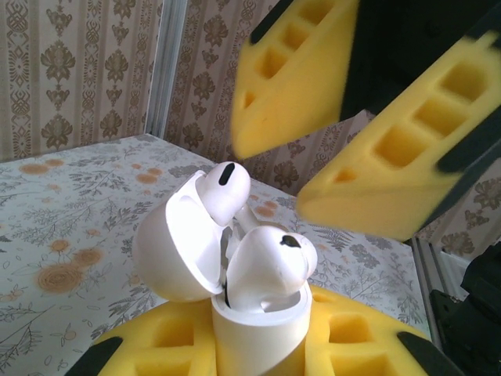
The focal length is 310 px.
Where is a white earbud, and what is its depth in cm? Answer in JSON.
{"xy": [274, 260], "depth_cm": 5.6}
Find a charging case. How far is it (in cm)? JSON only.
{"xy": [176, 243], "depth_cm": 5.4}
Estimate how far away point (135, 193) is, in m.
0.532
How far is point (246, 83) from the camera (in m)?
0.104
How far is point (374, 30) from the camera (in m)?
0.116
